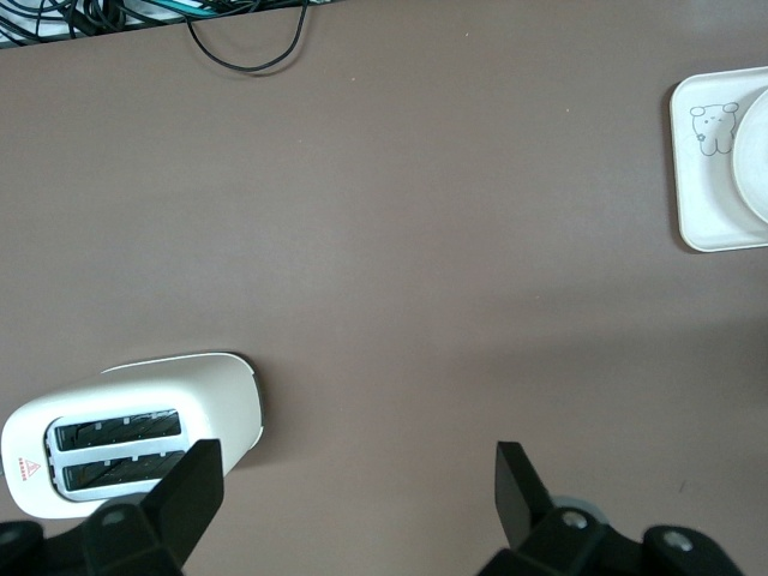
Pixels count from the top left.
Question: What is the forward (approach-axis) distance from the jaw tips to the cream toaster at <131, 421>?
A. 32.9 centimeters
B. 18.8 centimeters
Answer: A.

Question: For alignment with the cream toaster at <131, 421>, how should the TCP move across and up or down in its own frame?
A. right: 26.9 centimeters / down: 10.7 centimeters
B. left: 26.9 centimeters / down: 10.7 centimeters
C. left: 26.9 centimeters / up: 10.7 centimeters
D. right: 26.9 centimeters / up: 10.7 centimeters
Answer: B.

